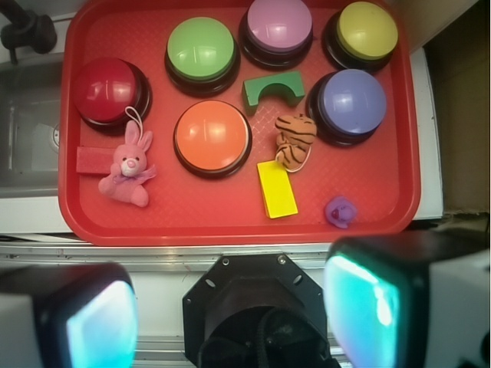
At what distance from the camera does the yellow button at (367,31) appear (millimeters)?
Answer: 261 mm.
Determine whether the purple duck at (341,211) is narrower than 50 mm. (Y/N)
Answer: Y.
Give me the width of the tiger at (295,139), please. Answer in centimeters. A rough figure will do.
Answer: 4 cm.
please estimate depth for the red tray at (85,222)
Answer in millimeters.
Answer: 282 mm.
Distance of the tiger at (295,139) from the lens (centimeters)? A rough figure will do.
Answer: 26 cm.
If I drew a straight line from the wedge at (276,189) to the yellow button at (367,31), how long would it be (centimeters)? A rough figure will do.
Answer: 20 cm.
